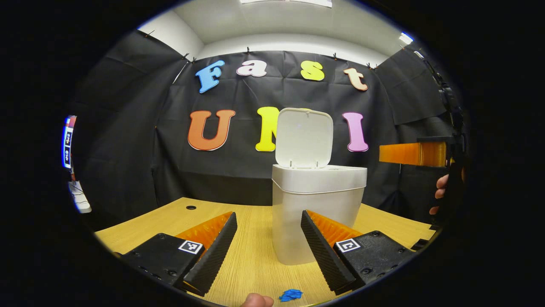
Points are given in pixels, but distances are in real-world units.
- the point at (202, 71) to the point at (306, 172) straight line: 110.7 cm
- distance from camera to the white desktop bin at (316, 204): 21.2 cm
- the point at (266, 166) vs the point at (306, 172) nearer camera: The point at (306, 172)
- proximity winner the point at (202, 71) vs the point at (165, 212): The point at (165, 212)
